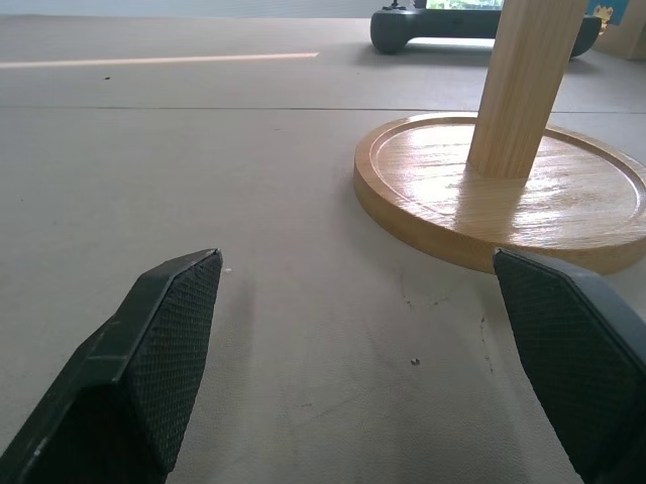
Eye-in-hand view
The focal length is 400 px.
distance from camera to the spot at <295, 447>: 0.089 m.
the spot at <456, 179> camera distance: 0.167 m.
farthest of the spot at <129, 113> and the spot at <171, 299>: The spot at <129, 113>.
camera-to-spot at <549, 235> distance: 0.134 m.
